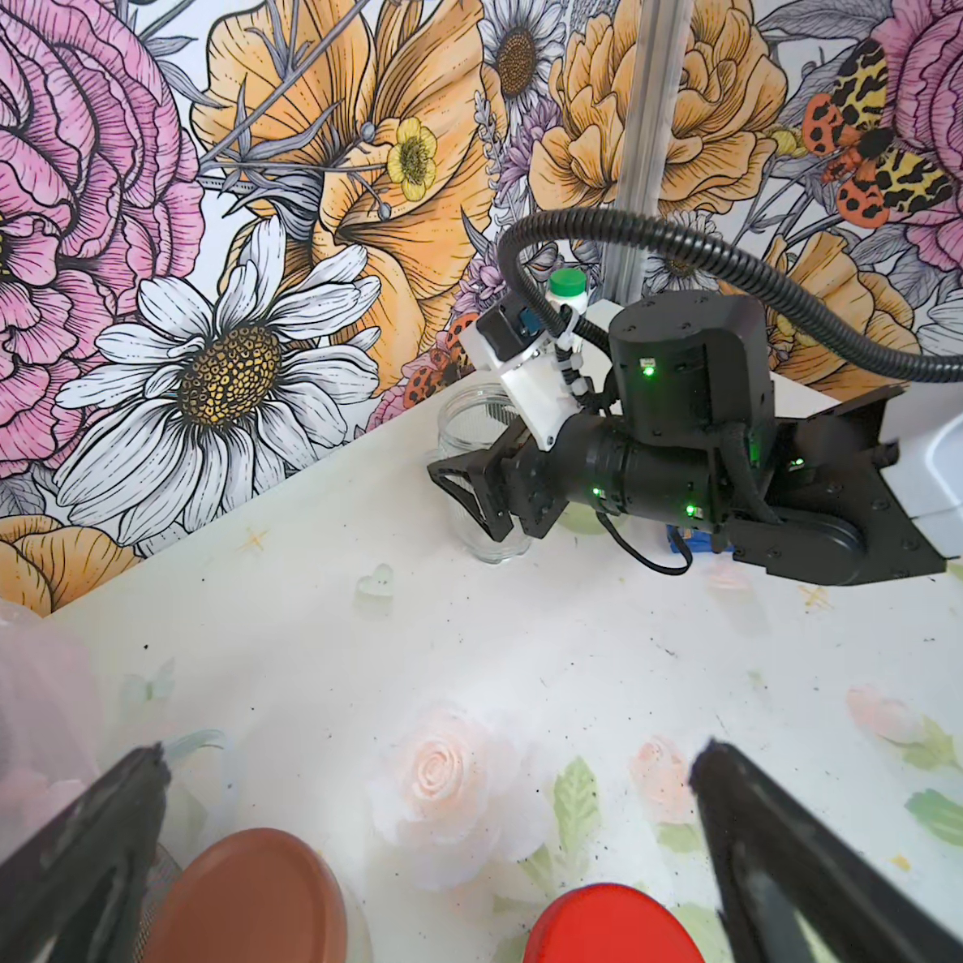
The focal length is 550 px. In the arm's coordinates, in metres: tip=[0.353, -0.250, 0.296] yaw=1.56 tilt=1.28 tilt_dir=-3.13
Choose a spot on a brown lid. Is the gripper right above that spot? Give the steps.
Brown lid: at (251, 914)
Where the gripper would land: below the image
Offset right in the image ~ -0.093 m
Offset up in the image ~ 0.012 m
Image right, in the arm's axes = (cos(yaw), sin(yaw)) = (cos(1.56), sin(1.56)) = (0.011, 1.000)
Image up, in the arm's axes = (-sin(yaw), cos(yaw)) = (-1.000, 0.011)
Move = offset right * image right + offset up * image up = -0.093 * (0.011, 1.000) + 0.012 * (-1.000, 0.011) = (-0.013, -0.093) m
New position = tip + move = (0.353, -0.250) + (-0.013, -0.093) = (0.340, -0.343) m
Distance to move = sqrt((-0.013)**2 + (-0.093)**2) = 0.094 m
Lined up (within 0.02 m)? 0.094 >= 0.02, so no
